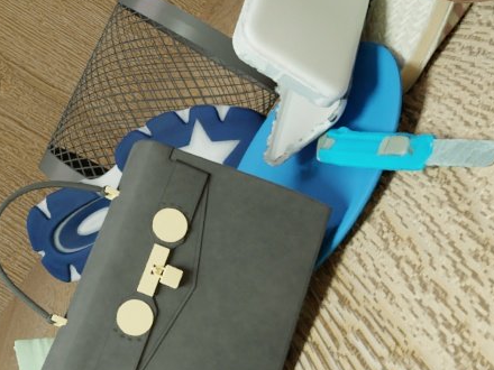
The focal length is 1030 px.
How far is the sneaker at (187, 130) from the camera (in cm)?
98.8
